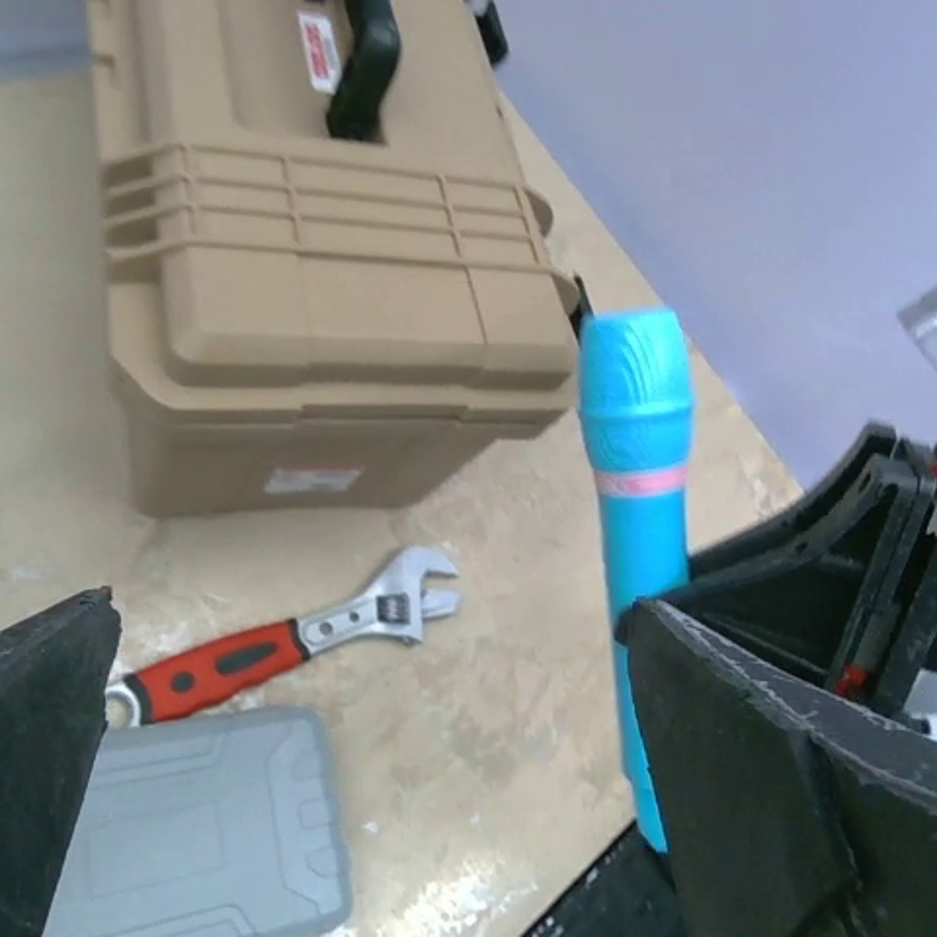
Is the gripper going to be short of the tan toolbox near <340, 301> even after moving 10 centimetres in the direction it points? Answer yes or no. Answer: Yes.
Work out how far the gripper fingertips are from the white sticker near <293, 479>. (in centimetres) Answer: Roughly 37.1 centimetres.
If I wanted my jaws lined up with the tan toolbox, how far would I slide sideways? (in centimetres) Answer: Left: 2.7 centimetres.
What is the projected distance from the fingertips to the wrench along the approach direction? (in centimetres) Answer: Roughly 15.6 centimetres.
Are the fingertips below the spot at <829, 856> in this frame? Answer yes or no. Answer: No.
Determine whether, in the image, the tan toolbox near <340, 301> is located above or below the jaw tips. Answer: Above.
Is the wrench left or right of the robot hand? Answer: Left.
